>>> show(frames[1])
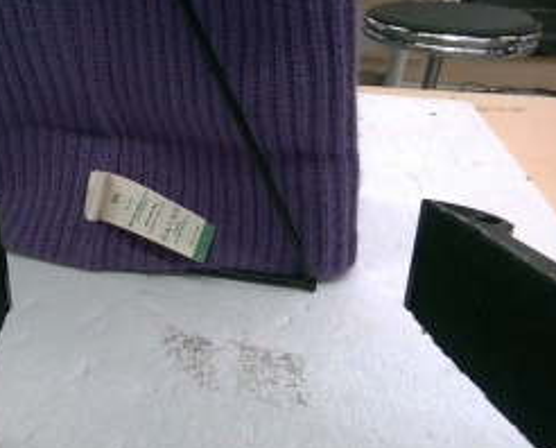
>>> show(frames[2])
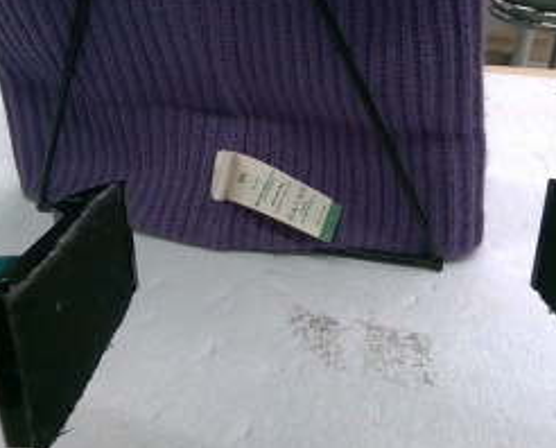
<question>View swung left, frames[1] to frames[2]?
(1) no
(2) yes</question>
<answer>(2) yes</answer>
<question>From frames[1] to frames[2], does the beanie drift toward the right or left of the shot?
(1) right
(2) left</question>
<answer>(1) right</answer>
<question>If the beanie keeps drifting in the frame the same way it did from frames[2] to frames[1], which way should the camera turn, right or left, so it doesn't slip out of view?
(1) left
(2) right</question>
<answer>(1) left</answer>
